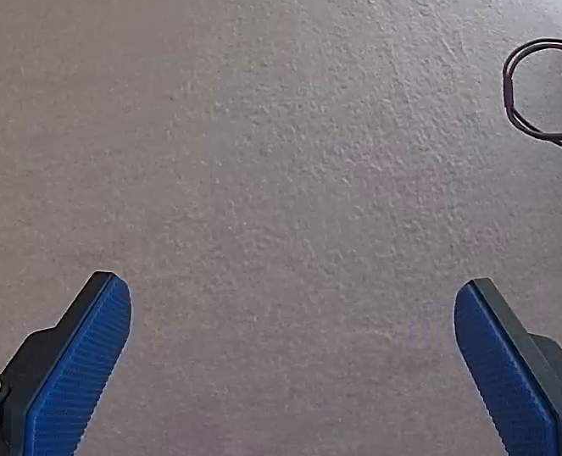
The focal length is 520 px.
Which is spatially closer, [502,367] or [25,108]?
[502,367]

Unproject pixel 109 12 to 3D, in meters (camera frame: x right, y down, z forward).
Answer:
(-0.084, -0.102, 0.227)

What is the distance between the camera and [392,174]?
9.16 inches

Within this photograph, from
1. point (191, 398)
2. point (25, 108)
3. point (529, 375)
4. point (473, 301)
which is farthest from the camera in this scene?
point (25, 108)

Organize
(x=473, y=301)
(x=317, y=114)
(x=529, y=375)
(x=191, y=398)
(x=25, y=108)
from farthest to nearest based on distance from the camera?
(x=317, y=114) > (x=25, y=108) > (x=191, y=398) > (x=473, y=301) > (x=529, y=375)

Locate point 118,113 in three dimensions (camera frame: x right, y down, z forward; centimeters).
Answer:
(-7.0, -4.7, 21.0)

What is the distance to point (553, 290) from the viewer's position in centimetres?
23.1

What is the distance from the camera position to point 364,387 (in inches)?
7.68

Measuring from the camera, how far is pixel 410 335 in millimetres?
207

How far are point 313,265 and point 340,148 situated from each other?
5.7cm

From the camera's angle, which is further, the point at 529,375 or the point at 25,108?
the point at 25,108

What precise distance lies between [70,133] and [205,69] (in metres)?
0.07

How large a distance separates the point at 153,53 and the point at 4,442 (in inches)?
7.64

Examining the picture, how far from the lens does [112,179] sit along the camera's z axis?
0.656ft

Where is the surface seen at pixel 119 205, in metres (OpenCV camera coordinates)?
(-0.063, -0.007, 0.197)

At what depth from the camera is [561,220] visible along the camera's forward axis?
24.9 centimetres

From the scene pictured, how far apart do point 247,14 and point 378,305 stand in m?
0.15

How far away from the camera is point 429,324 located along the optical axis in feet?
0.69

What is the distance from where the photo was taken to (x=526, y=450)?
7.5 centimetres

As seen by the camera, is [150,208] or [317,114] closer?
[150,208]

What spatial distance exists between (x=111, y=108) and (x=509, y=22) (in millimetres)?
253

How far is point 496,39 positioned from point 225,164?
0.637 feet

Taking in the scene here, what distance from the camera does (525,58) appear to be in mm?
288
